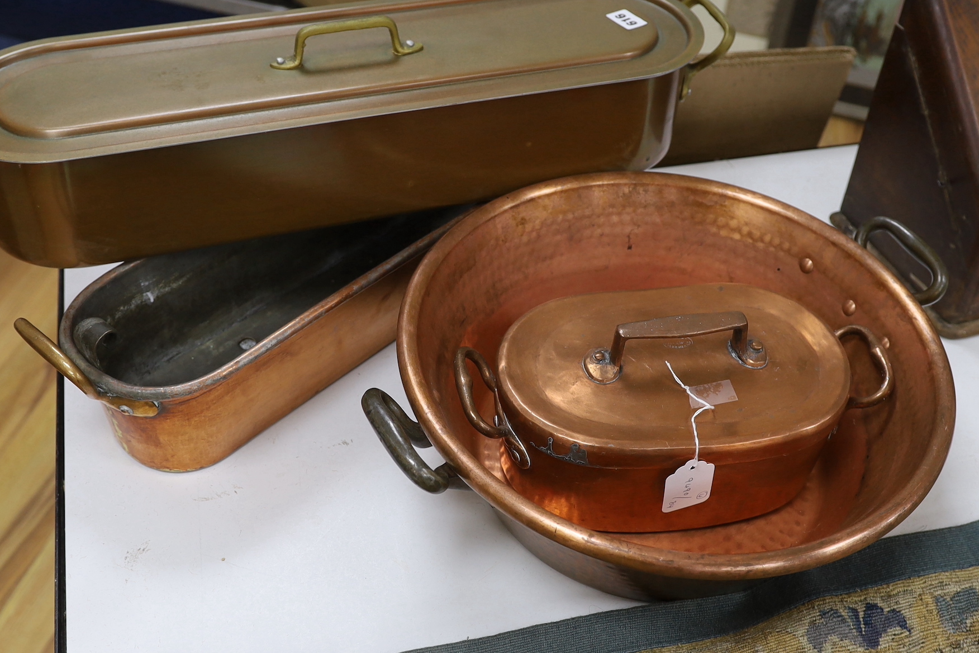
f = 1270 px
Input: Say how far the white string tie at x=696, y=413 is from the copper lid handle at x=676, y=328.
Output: Roughly 6.0 cm.
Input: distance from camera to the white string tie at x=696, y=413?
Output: Roughly 87.9 cm.
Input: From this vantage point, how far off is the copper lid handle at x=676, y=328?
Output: Roughly 88.1 cm.
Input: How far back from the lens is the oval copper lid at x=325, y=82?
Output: Roughly 95.0 cm.
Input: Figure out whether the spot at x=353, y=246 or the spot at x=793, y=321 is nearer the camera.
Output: The spot at x=793, y=321.
